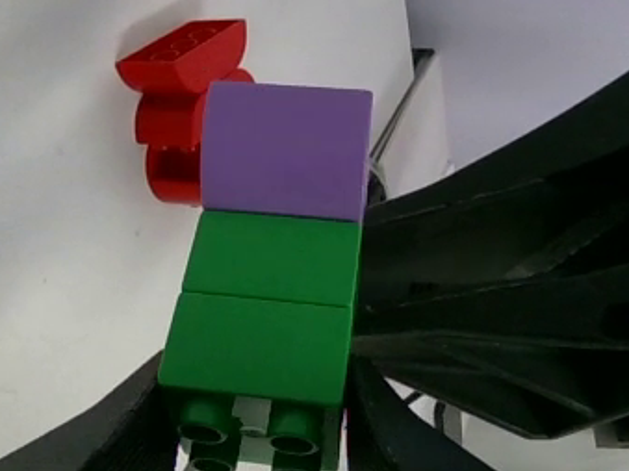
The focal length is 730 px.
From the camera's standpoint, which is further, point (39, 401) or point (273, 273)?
point (39, 401)

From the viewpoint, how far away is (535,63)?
0.689 meters

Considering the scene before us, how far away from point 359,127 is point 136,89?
0.706ft

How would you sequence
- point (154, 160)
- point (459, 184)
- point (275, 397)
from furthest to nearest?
point (154, 160) > point (459, 184) > point (275, 397)

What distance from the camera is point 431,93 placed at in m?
0.720

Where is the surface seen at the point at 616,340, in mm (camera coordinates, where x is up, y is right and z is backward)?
(-20, 57, -138)

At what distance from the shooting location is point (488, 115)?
2.441ft

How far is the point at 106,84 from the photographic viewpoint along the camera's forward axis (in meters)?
0.314

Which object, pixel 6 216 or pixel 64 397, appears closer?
pixel 6 216

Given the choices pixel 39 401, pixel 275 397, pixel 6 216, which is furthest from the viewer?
pixel 39 401

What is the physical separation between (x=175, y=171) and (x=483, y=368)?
0.209m

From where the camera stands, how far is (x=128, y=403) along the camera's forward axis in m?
0.110

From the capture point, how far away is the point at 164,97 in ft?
1.082

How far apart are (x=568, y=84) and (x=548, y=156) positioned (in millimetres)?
579

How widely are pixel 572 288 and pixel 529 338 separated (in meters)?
0.013

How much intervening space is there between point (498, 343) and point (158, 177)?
22.0 cm

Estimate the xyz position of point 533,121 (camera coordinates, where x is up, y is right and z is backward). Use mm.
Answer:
(112, 216, -731)

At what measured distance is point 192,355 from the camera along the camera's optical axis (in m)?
0.123

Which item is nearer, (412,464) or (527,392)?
(412,464)

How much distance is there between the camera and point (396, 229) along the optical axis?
0.168 m

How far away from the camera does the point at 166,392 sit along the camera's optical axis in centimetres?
12.1

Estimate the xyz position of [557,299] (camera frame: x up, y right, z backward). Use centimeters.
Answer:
(-1.3, 4.8, -14.6)
